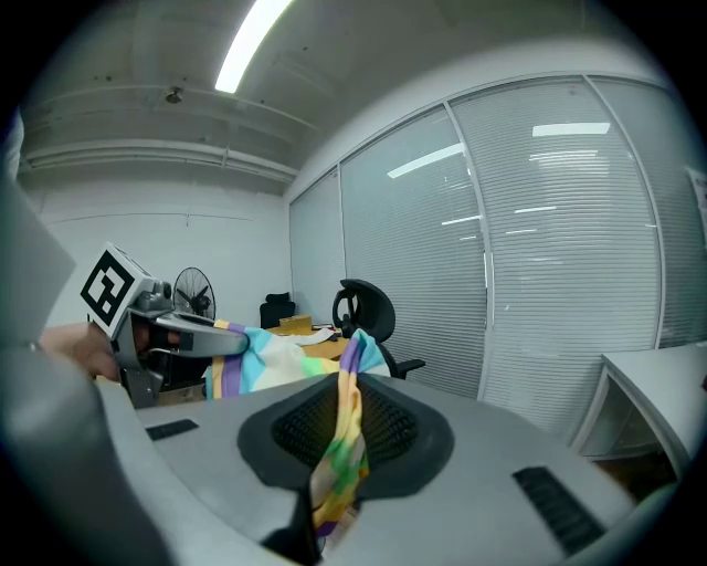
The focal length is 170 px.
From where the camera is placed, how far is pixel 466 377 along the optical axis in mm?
813

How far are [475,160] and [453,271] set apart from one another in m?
0.673

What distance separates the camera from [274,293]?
216.5 centimetres

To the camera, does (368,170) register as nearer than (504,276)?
No

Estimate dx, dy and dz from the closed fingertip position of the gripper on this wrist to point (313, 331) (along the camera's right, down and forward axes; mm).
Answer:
(-343, 340, 1309)

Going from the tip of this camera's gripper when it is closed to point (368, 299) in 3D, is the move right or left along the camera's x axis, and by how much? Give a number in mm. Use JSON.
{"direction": "right", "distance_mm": 50}

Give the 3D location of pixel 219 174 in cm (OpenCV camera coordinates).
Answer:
(-176.6, -148.4, 159.8)

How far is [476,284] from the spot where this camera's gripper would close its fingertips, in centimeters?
96.2

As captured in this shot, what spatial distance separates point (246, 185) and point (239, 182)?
0.111 m

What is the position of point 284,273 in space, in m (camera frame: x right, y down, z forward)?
(-0.972, -0.181, 2.259)

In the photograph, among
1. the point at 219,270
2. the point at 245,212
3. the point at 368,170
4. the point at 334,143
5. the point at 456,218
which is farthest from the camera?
the point at 245,212

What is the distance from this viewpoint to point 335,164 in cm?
146.4

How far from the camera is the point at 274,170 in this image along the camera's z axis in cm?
181.3

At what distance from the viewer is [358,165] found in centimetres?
130.5

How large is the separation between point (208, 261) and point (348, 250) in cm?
168.6

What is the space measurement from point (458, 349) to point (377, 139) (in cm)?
170.0

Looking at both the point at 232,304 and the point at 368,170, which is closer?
the point at 368,170

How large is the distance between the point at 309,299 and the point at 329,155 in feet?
5.426

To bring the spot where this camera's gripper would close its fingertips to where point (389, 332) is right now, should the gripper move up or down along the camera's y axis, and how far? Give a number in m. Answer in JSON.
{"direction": "down", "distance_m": 0.056}

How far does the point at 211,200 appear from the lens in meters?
1.580

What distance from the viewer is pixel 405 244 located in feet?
3.516

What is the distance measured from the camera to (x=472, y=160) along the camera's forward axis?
0.704 metres

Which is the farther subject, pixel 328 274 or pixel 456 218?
pixel 328 274

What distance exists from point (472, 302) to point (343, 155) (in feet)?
5.451

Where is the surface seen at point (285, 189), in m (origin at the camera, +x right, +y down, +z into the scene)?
(-1.028, -1.476, 2.232)

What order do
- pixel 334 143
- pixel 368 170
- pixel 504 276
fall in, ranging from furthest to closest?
pixel 334 143, pixel 368 170, pixel 504 276

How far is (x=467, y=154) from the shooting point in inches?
27.98
